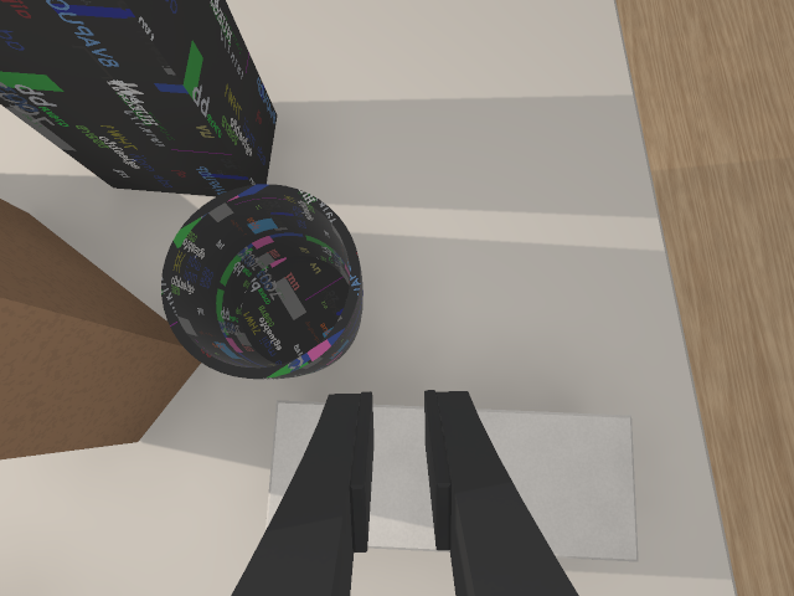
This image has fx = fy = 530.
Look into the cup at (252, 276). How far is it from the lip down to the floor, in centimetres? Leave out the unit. 5.3
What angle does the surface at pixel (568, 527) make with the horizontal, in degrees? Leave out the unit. 0
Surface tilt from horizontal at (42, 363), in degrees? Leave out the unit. 90
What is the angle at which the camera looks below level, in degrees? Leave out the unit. 78
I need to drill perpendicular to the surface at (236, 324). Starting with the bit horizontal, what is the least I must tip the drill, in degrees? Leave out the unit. 7
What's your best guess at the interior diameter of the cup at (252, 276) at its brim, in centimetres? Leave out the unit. 5.2
